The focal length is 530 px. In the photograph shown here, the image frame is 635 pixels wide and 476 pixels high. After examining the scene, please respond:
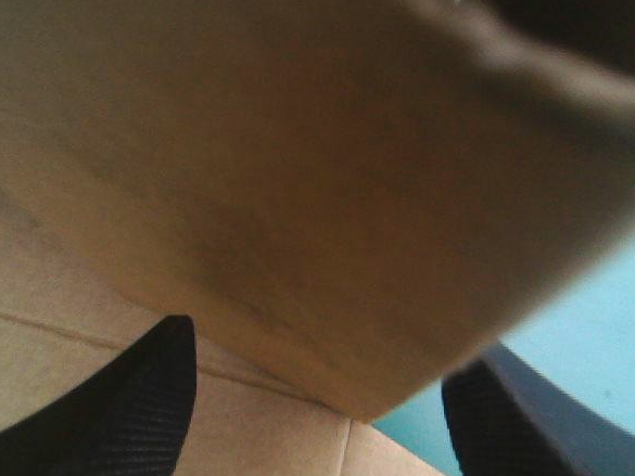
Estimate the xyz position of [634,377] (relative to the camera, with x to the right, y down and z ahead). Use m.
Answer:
(0.109, 0.048, 0.189)

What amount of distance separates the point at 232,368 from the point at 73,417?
11.7 cm

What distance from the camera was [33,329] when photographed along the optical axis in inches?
7.89

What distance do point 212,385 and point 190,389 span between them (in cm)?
7.5

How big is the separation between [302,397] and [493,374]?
4.17 inches

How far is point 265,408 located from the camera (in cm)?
18.9

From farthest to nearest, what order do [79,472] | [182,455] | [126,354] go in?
[182,455] → [126,354] → [79,472]

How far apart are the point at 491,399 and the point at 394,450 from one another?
98 millimetres

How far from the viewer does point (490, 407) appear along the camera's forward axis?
96mm

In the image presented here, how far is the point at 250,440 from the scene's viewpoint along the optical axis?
186mm

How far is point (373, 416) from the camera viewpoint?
0.170m

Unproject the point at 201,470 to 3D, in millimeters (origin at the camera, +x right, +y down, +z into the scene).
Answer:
(-39, 77, 183)

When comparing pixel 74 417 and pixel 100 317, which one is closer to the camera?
pixel 74 417

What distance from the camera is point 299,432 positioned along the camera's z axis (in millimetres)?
187

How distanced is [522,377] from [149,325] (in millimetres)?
143

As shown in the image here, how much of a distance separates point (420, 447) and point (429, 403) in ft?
0.046

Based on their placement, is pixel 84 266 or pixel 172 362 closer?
pixel 172 362

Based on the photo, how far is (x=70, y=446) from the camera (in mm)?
71

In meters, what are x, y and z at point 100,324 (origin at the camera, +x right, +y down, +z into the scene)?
(-0.080, 0.032, 0.200)

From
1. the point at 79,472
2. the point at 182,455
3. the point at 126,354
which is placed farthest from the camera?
the point at 182,455

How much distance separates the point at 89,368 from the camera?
19.5 centimetres

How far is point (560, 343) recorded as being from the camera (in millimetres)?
193
